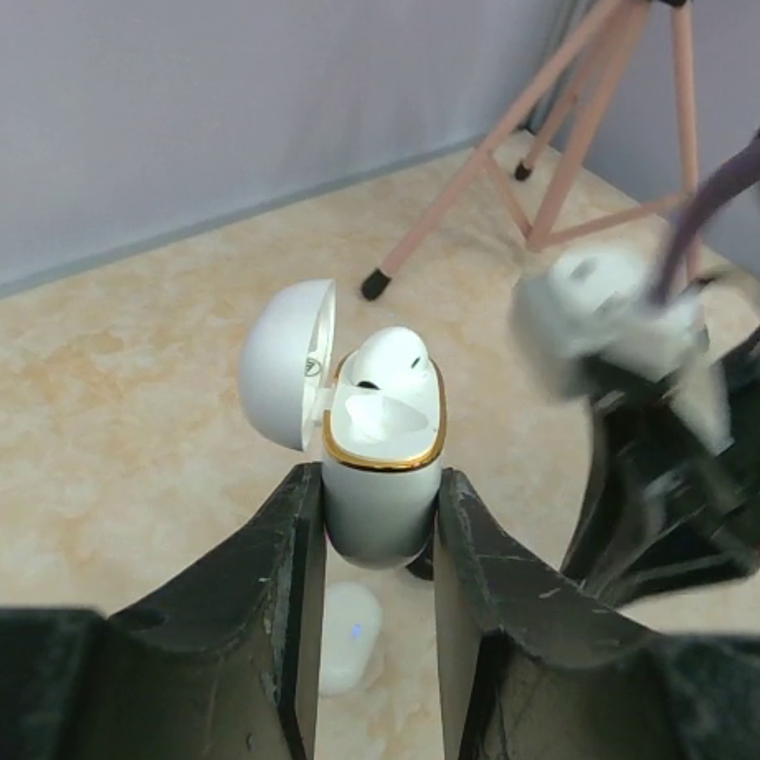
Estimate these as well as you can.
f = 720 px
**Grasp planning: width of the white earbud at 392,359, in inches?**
0.5 inches

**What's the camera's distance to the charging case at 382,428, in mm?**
125 millimeters

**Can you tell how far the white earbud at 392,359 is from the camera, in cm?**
13.5 centimeters

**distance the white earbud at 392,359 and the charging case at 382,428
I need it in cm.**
1.6 centimeters

